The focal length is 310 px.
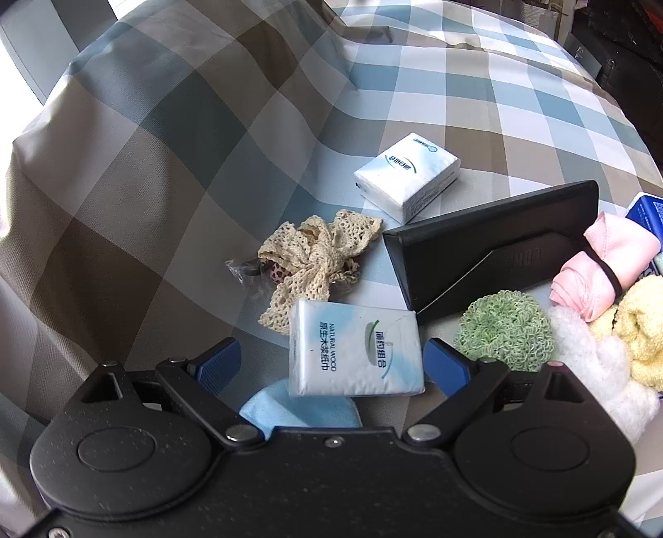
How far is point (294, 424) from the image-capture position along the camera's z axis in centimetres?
14.9

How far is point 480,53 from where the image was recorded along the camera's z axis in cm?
32.4

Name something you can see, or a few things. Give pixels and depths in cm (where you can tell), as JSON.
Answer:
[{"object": "white fluffy toy", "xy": [597, 368]}, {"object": "black case", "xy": [489, 244], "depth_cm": 17.1}, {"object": "pink cloth roll", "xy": [597, 272], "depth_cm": 14.7}, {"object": "tissue pack", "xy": [356, 350], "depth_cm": 15.6}, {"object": "checked cloth", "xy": [166, 166], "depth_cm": 14.9}, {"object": "blue face mask", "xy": [298, 410], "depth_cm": 15.3}]

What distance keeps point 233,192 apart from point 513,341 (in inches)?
7.50

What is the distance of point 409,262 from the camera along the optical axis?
172 mm

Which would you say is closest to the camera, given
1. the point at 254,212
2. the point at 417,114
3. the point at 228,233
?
the point at 228,233

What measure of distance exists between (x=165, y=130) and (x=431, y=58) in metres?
0.368

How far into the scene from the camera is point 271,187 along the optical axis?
22.6 cm

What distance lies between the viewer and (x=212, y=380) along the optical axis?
104mm

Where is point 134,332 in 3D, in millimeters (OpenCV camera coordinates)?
(-102, 31, 131)

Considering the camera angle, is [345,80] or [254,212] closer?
[254,212]

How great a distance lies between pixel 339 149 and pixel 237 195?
0.130m

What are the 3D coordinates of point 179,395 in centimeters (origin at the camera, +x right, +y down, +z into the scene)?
(-4.2, 3.4, 7.2)

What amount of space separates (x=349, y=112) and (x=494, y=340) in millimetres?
279

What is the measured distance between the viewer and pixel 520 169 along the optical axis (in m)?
0.243

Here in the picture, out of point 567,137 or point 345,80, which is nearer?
point 567,137

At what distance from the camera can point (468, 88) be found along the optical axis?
30.8 centimetres

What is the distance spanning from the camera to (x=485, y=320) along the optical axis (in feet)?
0.497
